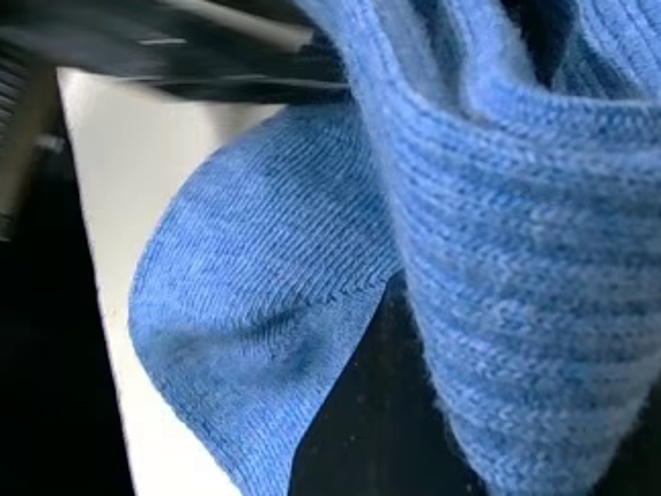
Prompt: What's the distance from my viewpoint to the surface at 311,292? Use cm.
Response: 11.1

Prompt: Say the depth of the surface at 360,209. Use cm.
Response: 11.0

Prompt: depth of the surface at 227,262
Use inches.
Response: 4.6

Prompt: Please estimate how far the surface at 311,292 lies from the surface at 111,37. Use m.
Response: 0.056

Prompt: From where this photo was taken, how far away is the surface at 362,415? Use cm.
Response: 6.7

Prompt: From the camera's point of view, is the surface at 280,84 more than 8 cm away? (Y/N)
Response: Y

